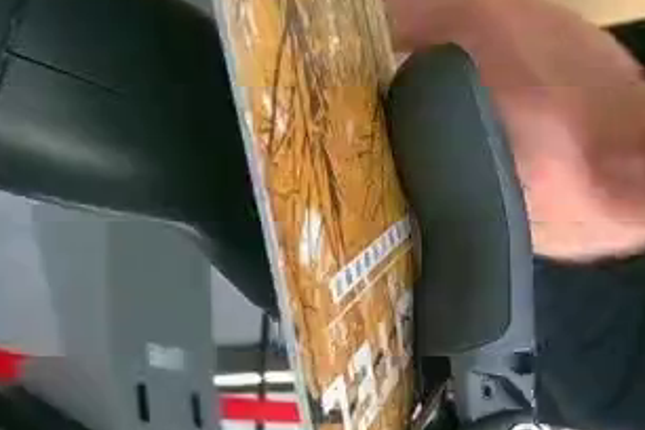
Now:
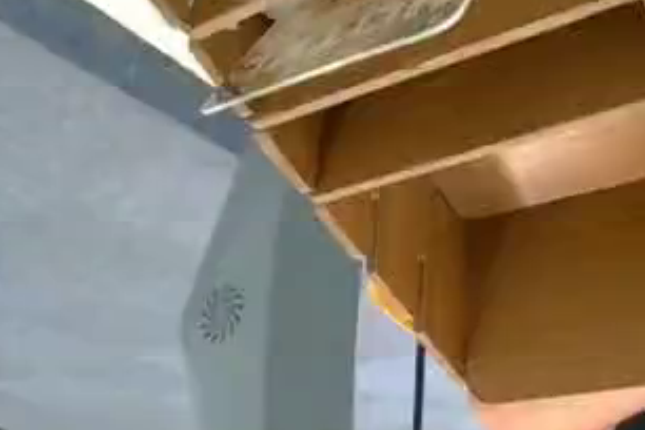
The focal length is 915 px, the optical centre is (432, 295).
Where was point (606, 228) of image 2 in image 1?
out of view
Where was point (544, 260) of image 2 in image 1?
out of view
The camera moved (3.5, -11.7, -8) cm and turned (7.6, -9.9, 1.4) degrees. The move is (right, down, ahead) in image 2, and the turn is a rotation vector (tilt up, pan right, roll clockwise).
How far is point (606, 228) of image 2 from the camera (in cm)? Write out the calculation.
Same point in image 1: out of view, so can't triangulate
Estimated depth ≈ 28.1 cm
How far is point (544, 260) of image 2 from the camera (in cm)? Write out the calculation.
Same point in image 1: out of view, so can't triangulate
Estimated depth ≈ 28.8 cm
